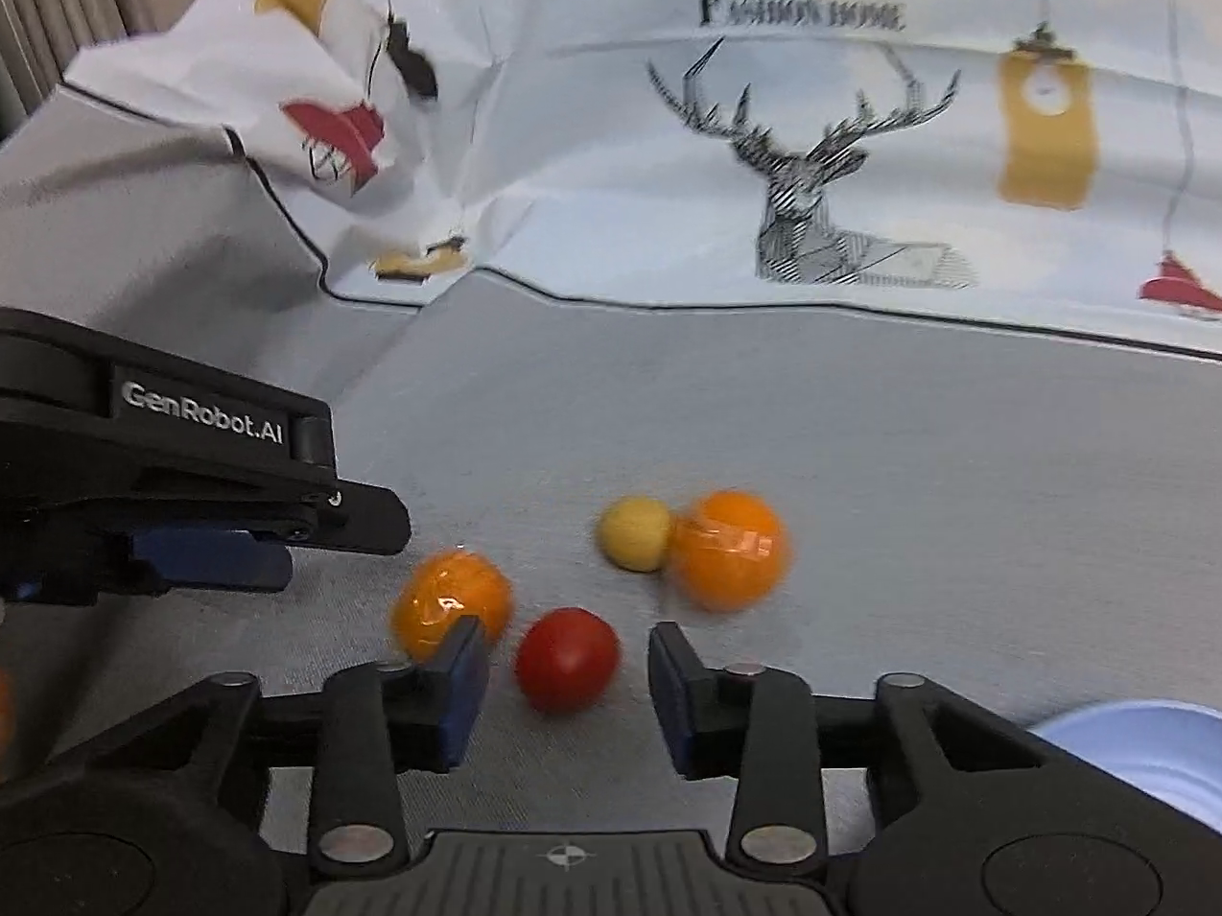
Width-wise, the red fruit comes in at 3.1 cm.
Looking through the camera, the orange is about 22.1 cm away.
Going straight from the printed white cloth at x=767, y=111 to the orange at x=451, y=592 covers 34.1 cm.
